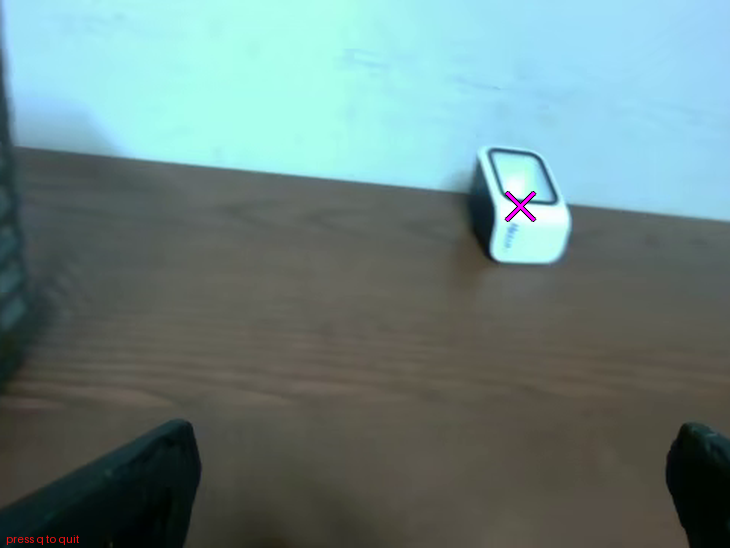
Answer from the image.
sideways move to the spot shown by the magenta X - Right by 9.3 centimeters
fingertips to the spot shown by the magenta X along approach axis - 42.4 centimeters
